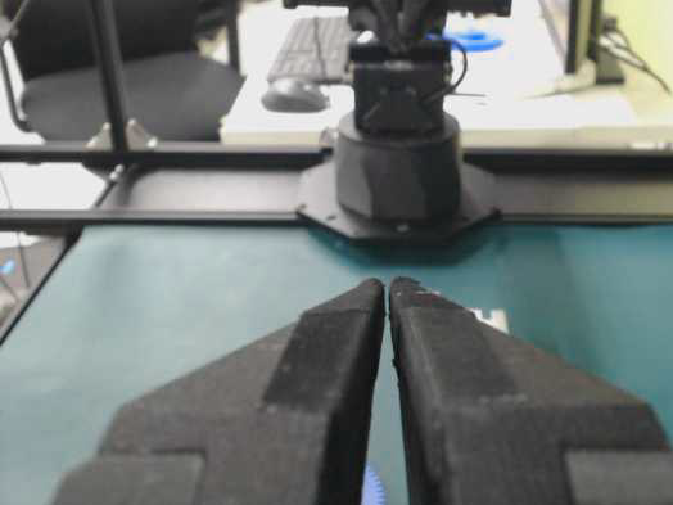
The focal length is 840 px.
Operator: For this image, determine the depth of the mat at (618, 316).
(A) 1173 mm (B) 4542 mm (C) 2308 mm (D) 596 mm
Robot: (D)
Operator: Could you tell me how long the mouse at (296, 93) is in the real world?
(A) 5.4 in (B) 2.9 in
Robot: (B)
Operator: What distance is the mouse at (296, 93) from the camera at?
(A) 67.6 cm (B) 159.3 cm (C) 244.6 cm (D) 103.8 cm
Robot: (D)
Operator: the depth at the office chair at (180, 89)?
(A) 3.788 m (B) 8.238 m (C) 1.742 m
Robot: (C)
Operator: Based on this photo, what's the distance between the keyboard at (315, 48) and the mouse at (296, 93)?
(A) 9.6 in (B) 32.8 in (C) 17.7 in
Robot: (A)
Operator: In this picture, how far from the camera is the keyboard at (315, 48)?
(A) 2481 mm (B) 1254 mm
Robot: (B)
